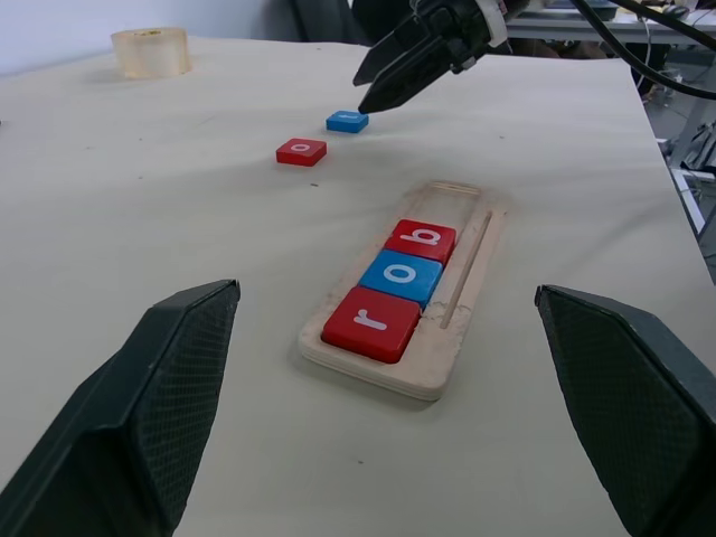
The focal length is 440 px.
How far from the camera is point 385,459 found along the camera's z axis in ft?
0.461

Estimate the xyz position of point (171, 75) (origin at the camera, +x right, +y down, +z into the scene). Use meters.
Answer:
(-0.245, -0.258, 0.573)

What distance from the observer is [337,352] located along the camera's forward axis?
0.163 metres

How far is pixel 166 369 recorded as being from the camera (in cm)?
6.5

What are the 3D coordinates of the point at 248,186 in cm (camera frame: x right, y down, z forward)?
(-7.5, -5.9, 30.3)

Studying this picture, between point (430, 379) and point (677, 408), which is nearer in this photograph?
point (677, 408)

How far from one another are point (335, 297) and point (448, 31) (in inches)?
7.84

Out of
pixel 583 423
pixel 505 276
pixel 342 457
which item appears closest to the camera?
pixel 583 423

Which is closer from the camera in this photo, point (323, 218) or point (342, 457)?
point (342, 457)

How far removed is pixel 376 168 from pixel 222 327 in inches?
9.83

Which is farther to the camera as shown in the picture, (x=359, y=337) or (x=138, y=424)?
(x=359, y=337)

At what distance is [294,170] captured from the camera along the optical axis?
0.323 metres

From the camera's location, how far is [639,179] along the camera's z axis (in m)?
0.309

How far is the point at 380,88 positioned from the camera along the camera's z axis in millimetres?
320

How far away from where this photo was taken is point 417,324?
174mm

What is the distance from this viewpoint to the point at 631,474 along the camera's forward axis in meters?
0.069

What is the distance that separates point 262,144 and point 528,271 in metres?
0.246

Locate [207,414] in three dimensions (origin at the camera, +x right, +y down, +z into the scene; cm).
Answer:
(-2.8, 2.7, 8.3)

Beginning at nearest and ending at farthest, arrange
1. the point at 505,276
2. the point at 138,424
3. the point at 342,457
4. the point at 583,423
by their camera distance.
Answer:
1. the point at 138,424
2. the point at 583,423
3. the point at 342,457
4. the point at 505,276

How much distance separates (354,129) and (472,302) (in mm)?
241

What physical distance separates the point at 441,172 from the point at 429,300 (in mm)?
156

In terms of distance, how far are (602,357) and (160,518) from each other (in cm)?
7.7

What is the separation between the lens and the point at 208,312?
3.29 inches
